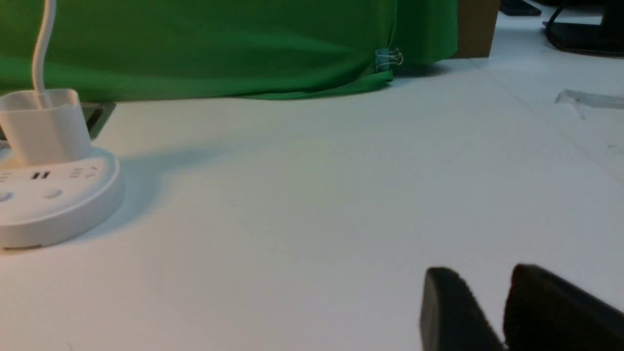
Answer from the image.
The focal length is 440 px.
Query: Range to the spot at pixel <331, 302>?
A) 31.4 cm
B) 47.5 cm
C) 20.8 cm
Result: A
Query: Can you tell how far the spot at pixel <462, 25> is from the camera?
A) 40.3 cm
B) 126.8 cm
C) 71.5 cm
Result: C
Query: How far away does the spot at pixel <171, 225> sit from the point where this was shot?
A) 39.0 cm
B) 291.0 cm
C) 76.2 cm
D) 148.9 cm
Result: A
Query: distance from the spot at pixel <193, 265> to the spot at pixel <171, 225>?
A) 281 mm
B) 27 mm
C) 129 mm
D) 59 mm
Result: D
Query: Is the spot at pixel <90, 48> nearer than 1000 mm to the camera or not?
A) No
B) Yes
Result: B
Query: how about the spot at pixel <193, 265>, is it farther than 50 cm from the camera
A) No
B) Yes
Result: A
